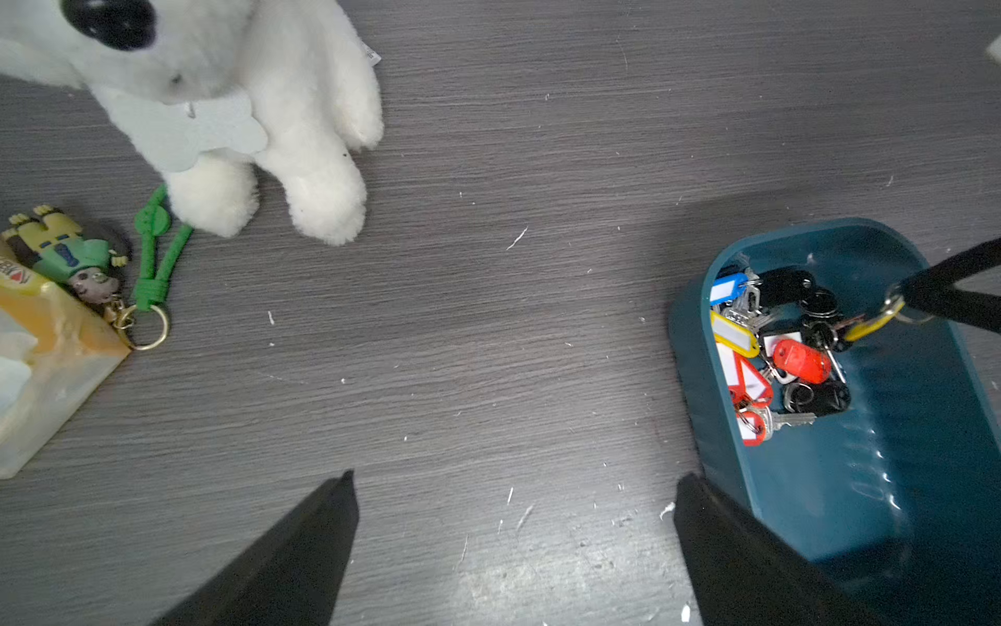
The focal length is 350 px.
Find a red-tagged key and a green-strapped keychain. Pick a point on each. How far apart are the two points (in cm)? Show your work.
Red-tagged key: pixel (797, 357), depth: about 25.7 cm
Green-strapped keychain: pixel (151, 290), depth: about 24.2 cm
Offset across the image: about 46.3 cm
Depth offset = 25.7 - 24.2 = 1.5 cm
Distance = sqrt(offset across the image^2 + depth offset^2) = sqrt(46.3^2 + 1.5^2) = 46.3 cm
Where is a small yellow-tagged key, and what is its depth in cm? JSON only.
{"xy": [731, 333], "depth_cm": 25.7}
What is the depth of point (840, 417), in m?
0.266
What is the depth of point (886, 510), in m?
0.254
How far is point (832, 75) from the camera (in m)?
0.333
